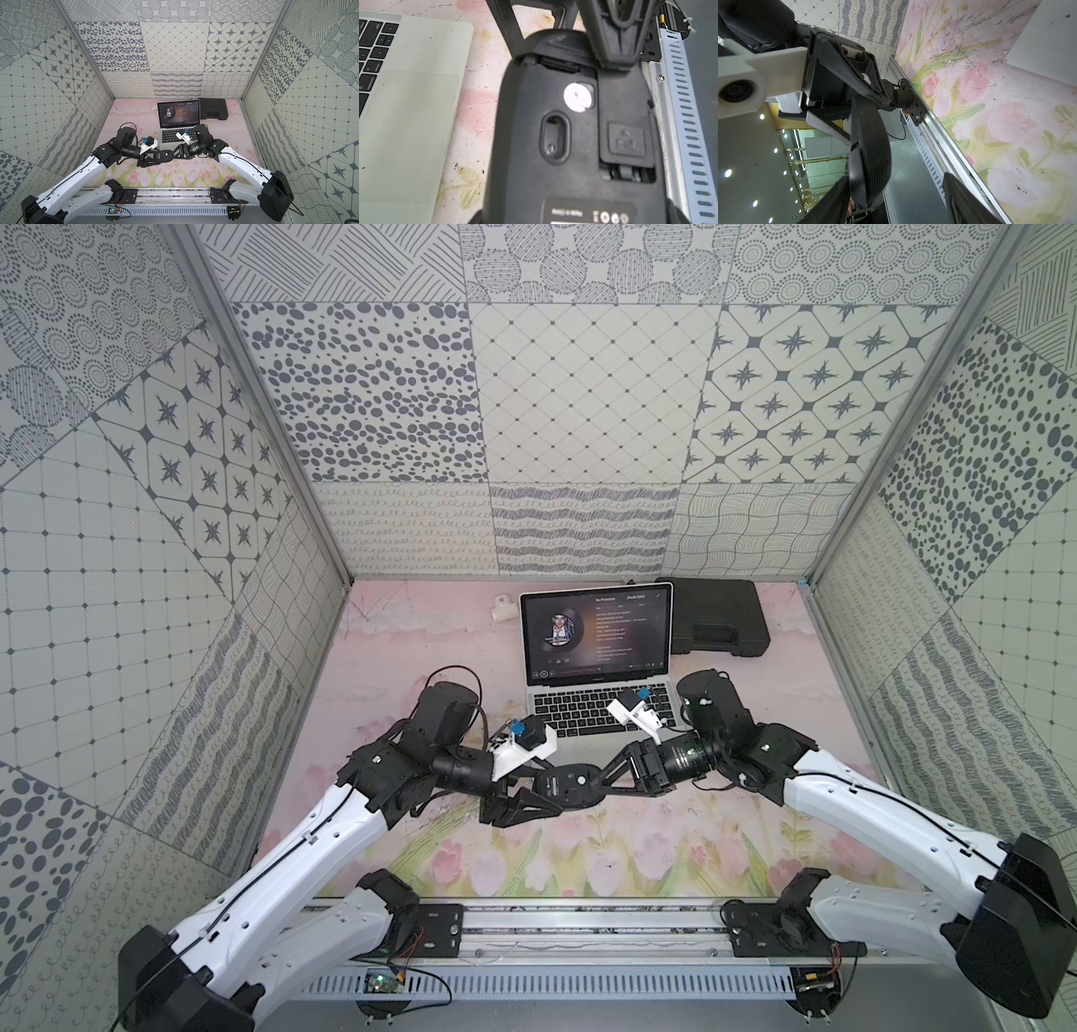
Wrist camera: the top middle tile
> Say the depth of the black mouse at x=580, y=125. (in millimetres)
roughly 89 millimetres
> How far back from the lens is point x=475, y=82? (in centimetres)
roughly 37.2 centimetres
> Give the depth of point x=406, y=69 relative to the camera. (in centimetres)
roughly 36.0 centimetres
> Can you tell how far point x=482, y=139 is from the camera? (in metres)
roughly 0.342 metres
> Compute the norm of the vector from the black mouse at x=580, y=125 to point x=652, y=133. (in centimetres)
roughly 2.7 centimetres
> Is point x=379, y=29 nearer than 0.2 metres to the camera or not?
no
